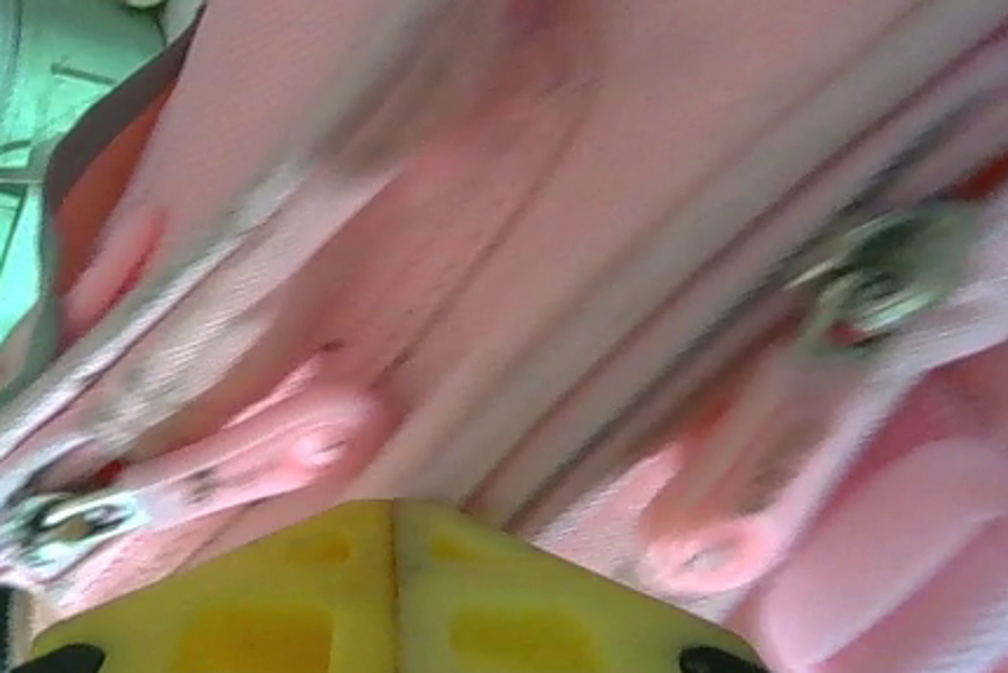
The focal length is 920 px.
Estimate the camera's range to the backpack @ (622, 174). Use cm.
approx. 9.4 cm
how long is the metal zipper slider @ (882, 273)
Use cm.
approx. 1.7 cm
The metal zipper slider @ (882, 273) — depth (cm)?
approx. 7.8 cm
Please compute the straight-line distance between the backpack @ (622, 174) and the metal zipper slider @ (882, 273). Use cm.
approx. 2.6 cm
